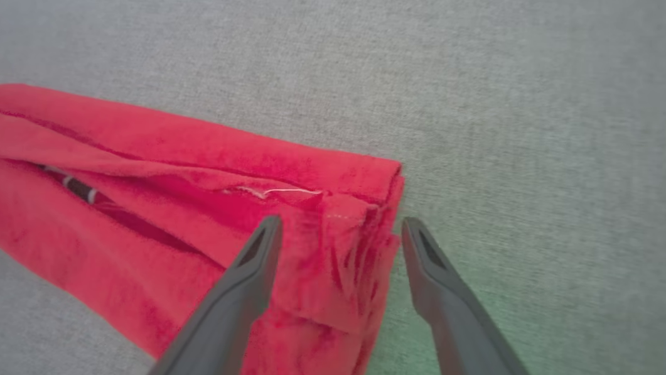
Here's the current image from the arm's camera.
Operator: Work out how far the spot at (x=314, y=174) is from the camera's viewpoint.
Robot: 13.9 cm
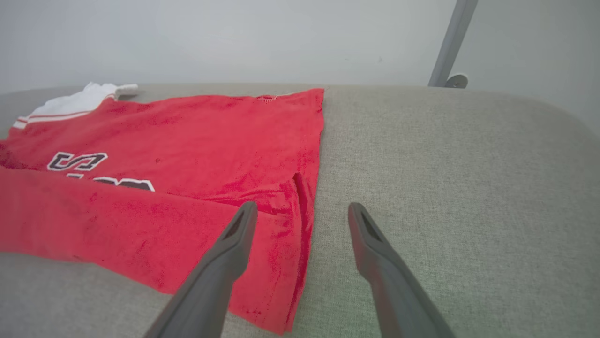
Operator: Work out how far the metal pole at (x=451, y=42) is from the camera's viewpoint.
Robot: 40.5 cm
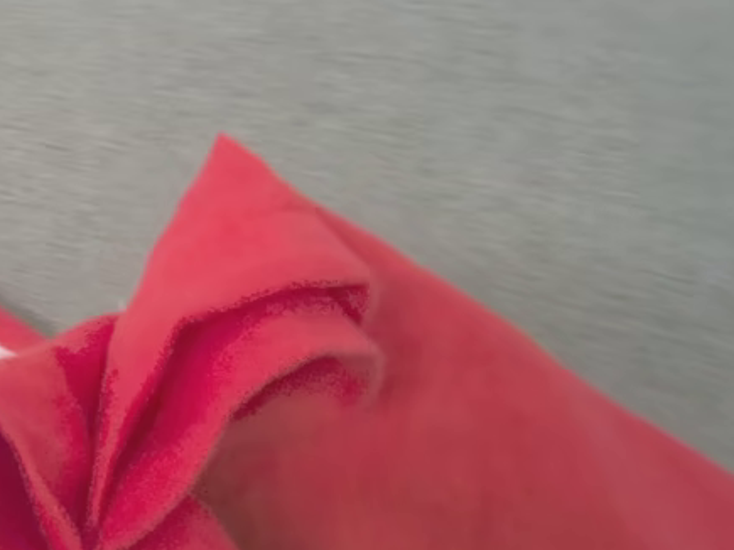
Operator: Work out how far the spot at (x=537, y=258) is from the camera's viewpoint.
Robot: 23.5 cm
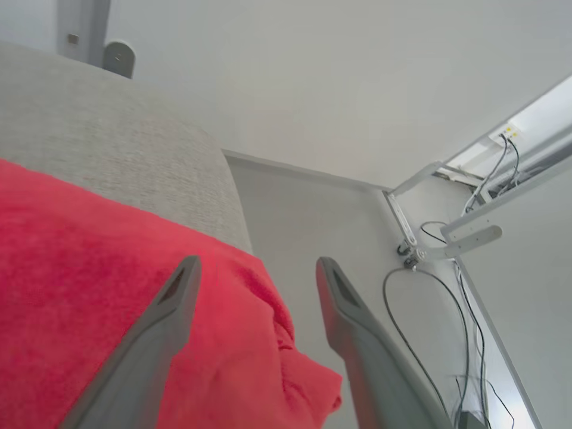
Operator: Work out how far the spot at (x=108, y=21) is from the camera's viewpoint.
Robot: 36.0 cm
